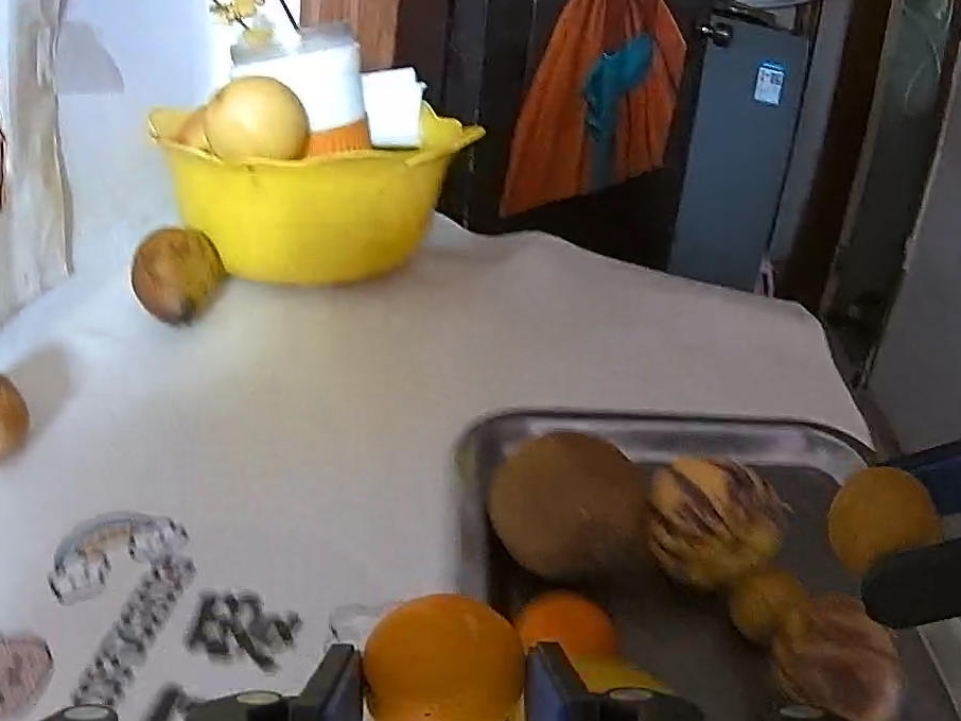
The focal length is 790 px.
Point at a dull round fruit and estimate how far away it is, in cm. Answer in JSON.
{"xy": [568, 500], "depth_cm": 27.1}
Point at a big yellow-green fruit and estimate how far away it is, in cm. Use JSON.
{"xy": [255, 117], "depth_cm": 37.8}
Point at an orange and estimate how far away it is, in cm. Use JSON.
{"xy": [443, 664], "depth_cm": 15.0}
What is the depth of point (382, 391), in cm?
39.2
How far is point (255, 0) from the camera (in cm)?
45.3
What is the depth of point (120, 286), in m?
0.465
